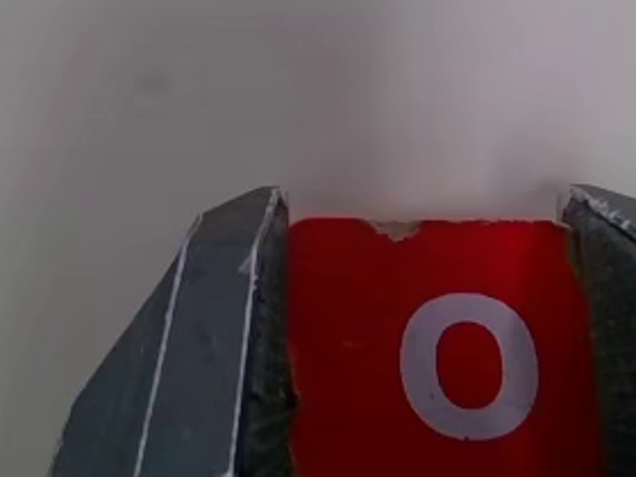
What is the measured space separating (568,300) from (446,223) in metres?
0.01

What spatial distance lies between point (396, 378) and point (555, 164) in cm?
3.4

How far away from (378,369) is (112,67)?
2.07 inches

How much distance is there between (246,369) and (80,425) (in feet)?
0.04

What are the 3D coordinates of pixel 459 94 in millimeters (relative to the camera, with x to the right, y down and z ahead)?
(18, -18, 112)

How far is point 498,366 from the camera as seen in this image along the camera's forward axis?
9.4cm

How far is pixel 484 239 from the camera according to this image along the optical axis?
0.322ft

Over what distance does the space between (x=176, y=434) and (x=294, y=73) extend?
0.198 feet

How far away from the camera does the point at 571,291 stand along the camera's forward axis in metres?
0.10

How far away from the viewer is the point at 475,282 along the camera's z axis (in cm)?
9.6

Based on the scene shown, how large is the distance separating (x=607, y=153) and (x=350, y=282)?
3.7 centimetres

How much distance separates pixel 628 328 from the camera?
0.08 metres

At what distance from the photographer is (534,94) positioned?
111mm

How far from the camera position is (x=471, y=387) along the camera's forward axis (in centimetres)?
9.3

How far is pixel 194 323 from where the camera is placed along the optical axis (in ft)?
0.24

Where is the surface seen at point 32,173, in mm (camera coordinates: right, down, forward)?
(-36, -8, 112)

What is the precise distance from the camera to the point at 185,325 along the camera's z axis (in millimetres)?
72

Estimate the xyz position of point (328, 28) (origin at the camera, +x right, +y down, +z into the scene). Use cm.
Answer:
(0.1, -2.7, 11.5)
